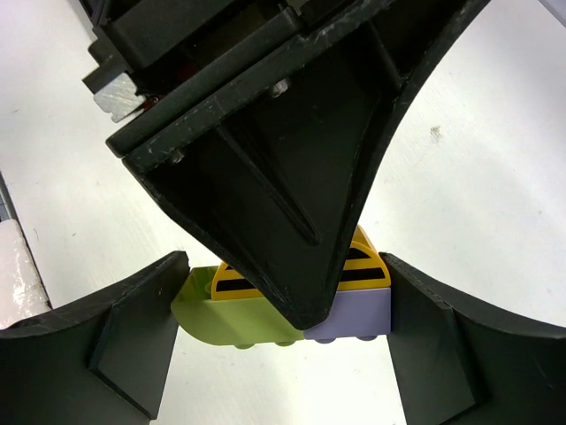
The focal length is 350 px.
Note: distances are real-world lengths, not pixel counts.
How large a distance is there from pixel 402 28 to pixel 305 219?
0.05m

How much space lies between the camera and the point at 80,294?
0.33 metres

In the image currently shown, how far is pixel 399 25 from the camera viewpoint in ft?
0.25

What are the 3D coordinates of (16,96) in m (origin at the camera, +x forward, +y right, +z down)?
(0.387, -0.296, -0.129)

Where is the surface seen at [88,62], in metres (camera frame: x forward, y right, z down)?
(0.405, -0.225, -0.175)

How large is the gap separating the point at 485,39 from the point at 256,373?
1.586 feet

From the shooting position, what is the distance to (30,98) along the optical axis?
38.7 cm

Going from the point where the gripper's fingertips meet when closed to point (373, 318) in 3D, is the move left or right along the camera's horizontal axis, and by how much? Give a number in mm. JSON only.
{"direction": "right", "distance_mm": 33}

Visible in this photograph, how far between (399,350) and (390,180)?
28.5 cm

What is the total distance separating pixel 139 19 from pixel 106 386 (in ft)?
0.27

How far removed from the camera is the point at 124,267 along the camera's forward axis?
1.097 ft

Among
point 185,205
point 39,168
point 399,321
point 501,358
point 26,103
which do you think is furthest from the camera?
point 26,103

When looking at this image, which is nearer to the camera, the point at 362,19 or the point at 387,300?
the point at 362,19

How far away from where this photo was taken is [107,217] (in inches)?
13.74

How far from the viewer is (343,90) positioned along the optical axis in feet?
0.27

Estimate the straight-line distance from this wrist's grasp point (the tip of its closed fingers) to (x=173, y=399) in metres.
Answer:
0.23

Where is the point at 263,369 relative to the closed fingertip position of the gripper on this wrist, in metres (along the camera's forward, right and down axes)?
(0.164, -0.014, 0.122)

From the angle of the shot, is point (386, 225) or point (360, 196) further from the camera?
point (386, 225)

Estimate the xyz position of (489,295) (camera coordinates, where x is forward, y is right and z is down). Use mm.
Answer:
(343, 208, 84)

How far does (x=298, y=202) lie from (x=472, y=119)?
0.40 metres

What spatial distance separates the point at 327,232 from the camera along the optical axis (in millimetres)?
99

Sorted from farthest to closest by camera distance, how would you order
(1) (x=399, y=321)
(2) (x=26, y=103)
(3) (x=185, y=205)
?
(2) (x=26, y=103) > (1) (x=399, y=321) > (3) (x=185, y=205)

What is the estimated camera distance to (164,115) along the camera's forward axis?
0.07 metres

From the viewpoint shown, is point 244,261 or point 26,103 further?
point 26,103

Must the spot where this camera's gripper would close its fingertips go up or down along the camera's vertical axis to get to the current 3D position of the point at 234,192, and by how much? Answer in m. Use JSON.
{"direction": "up", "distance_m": 0.026}

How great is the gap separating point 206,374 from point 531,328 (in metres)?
0.29

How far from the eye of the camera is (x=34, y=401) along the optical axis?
61 mm
